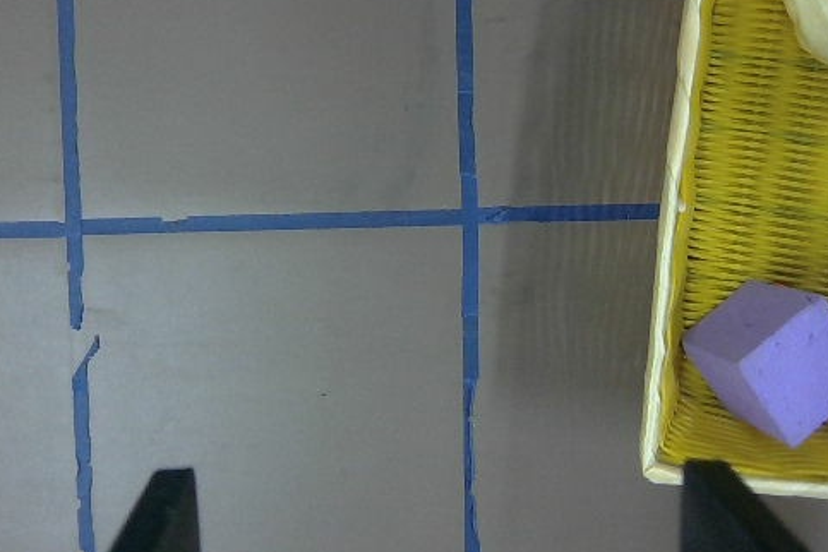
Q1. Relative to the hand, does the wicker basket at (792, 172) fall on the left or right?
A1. right

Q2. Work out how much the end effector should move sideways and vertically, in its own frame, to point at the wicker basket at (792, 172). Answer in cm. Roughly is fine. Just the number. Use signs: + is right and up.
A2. [24, 4]

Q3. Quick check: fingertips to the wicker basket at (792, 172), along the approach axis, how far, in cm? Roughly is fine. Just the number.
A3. 33

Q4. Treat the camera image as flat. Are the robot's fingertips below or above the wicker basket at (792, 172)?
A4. below

